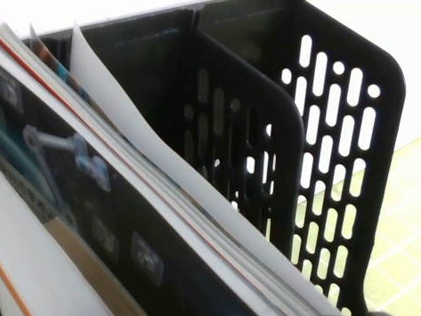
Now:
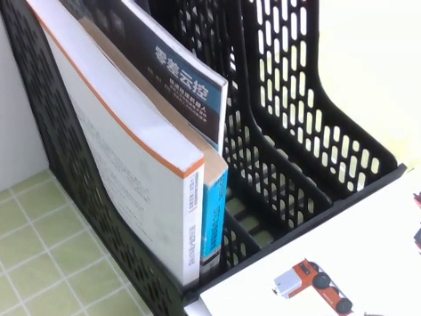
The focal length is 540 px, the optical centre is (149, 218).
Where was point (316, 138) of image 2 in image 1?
out of view
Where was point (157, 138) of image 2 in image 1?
out of view
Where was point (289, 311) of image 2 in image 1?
out of view
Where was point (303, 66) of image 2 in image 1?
[339, 277]
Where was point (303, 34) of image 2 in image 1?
[346, 237]
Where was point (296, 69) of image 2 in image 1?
[325, 279]
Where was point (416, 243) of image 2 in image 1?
out of view
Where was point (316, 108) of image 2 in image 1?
out of view
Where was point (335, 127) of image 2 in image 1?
out of view
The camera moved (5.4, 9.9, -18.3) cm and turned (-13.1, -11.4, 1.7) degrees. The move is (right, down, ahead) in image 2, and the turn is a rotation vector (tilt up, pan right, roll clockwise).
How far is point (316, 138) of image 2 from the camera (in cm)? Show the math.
Same point in image 1: out of view, so can't triangulate
Estimated depth ~ 58.5 cm
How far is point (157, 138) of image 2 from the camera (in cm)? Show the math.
Same point in image 1: out of view, so can't triangulate
Estimated depth ~ 31.3 cm
